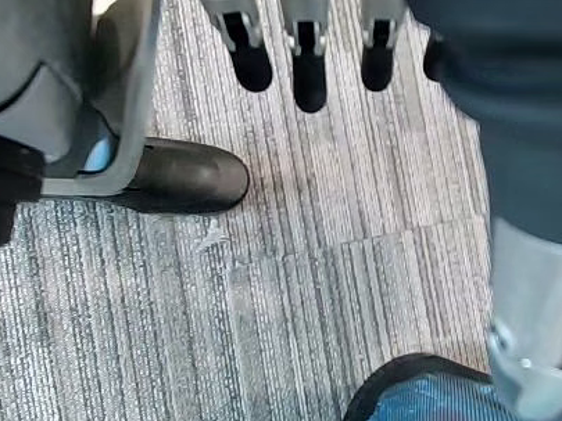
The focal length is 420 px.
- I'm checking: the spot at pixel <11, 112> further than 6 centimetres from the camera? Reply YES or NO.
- YES
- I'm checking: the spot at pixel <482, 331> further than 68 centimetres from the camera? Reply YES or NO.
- NO
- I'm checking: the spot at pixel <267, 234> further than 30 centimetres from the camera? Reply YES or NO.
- YES
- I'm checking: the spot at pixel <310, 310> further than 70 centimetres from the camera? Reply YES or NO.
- NO
